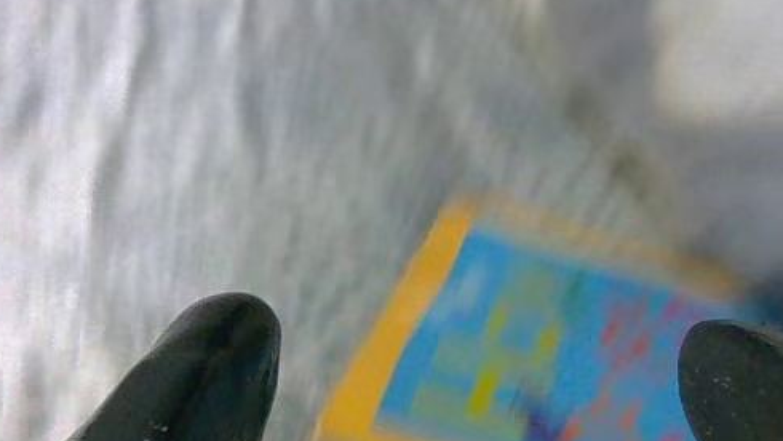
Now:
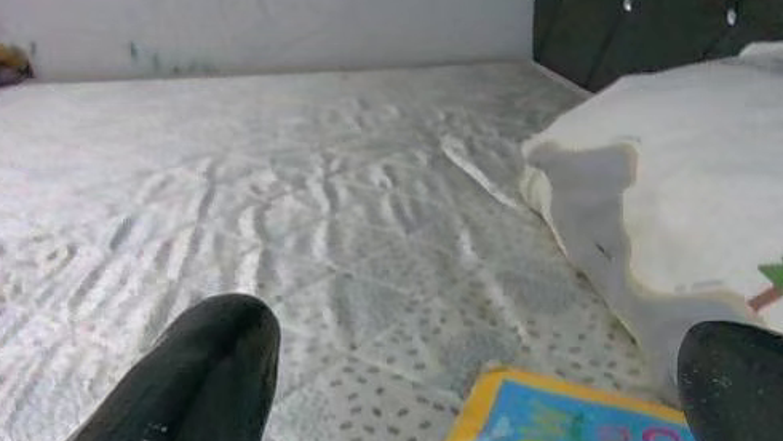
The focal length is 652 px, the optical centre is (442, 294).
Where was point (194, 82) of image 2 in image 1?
out of view
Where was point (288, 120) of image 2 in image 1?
out of view
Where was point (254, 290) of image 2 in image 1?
[128, 90]
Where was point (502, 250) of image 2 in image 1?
[470, 64]
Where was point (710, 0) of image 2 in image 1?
out of view
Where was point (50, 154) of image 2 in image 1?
out of view
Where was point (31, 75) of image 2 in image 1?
out of view
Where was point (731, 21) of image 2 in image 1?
out of view
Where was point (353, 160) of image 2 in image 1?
out of view
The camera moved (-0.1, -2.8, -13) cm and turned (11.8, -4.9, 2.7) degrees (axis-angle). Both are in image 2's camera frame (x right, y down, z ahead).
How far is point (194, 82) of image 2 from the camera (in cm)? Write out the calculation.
Same point in image 1: out of view, so can't triangulate
Depth by eye ≈ 128.2 cm
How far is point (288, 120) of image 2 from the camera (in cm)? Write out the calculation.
Same point in image 1: out of view, so can't triangulate
Depth by eye ≈ 103.8 cm
